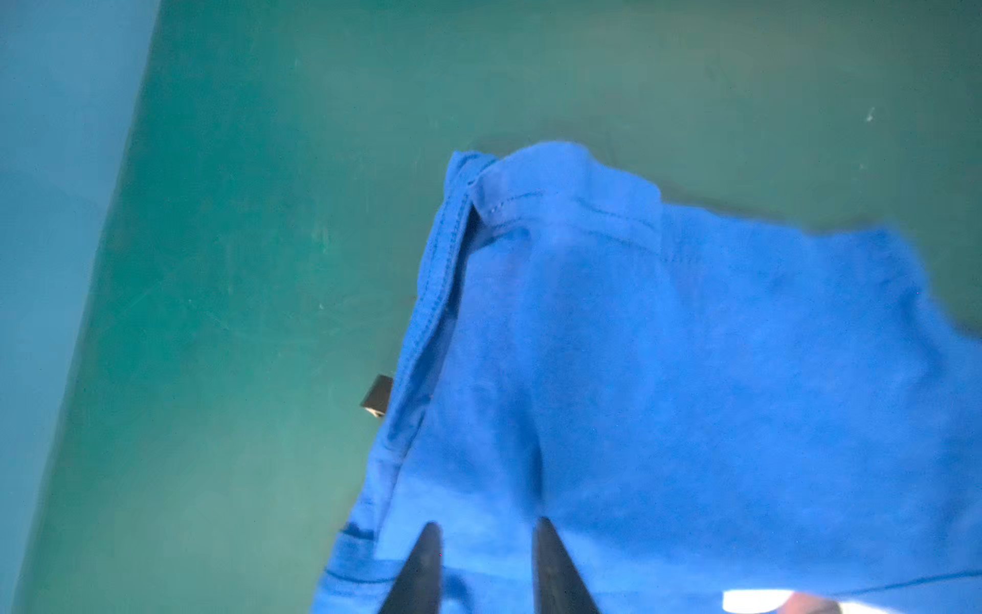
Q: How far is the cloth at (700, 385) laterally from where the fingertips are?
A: Right: 3.2 inches
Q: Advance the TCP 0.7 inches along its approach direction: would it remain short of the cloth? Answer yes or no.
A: Yes
